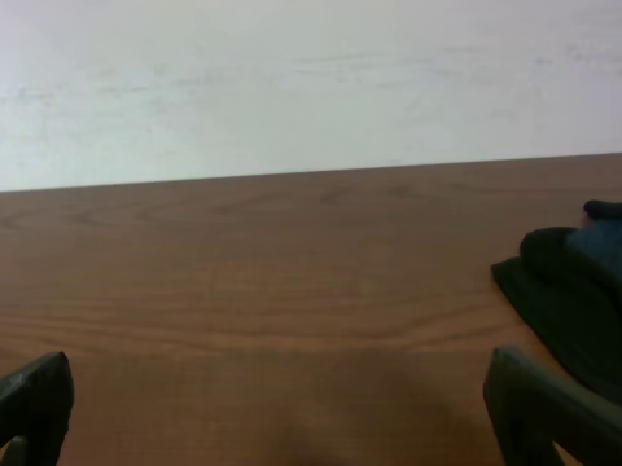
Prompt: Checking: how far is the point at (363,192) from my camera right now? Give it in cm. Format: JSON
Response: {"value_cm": 52.8}

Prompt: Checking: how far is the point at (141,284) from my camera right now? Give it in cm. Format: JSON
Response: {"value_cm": 39.8}

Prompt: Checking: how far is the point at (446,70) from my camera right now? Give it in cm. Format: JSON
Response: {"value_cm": 52.4}

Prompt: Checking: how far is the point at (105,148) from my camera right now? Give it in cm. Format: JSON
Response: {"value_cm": 57.8}

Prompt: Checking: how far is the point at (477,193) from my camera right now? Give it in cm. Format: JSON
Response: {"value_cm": 51.0}

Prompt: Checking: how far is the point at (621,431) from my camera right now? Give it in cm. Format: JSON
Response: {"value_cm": 6.6}

